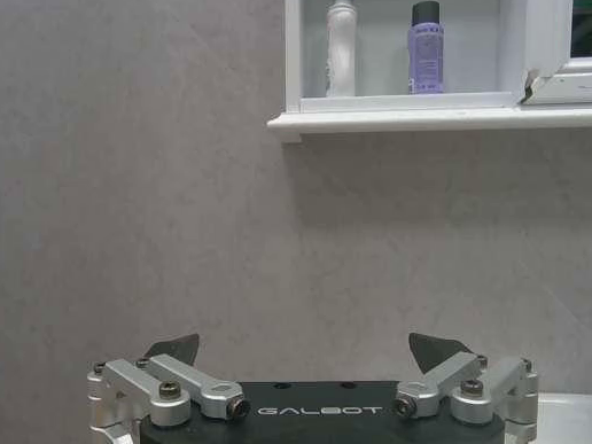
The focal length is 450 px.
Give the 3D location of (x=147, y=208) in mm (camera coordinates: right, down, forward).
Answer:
(-228, -21, 689)

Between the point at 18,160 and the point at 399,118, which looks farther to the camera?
the point at 18,160

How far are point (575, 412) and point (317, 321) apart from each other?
375mm

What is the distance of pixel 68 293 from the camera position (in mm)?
709

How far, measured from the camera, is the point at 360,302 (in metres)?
0.67

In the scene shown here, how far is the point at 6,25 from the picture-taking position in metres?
0.69

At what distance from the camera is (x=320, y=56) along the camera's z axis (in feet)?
2.14

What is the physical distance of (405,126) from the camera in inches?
21.03

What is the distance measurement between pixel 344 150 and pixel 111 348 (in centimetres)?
47.8

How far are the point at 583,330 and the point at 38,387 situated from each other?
0.84 m

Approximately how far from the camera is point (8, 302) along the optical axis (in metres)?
0.72

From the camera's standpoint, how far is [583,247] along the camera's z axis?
2.068 ft

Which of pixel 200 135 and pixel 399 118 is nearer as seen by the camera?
pixel 399 118

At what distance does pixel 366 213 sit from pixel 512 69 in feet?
0.84

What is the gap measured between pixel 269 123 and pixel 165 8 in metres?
0.29

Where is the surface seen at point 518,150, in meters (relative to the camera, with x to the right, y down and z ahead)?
(0.305, -0.097, 0.631)

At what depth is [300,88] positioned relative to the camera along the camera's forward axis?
22.09 inches

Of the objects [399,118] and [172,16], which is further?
[172,16]

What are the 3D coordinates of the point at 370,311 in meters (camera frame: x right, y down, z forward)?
(0.109, 0.132, 0.664)

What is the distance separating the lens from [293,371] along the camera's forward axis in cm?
68.2

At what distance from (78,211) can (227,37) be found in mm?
352
